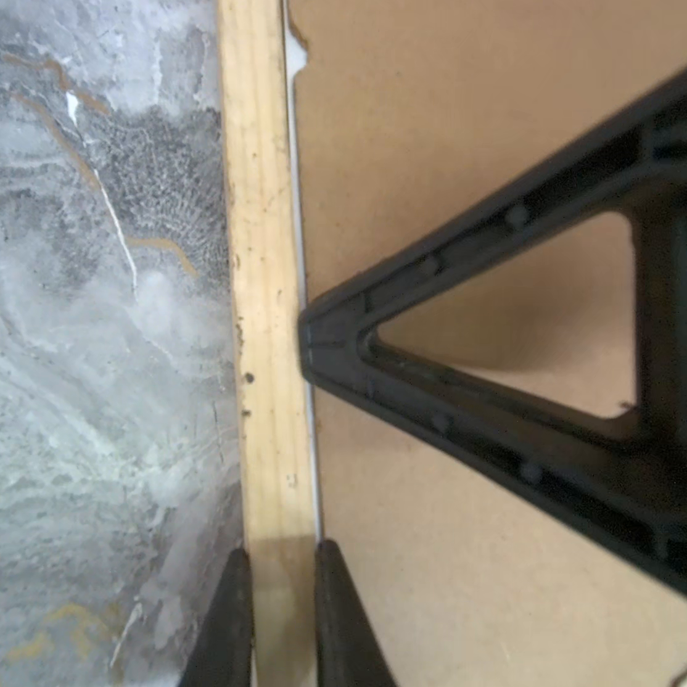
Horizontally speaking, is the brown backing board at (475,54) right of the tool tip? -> Yes
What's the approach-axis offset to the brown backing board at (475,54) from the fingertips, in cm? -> 7.5
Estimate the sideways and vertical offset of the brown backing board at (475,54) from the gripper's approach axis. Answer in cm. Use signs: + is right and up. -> [5.5, 10.0]
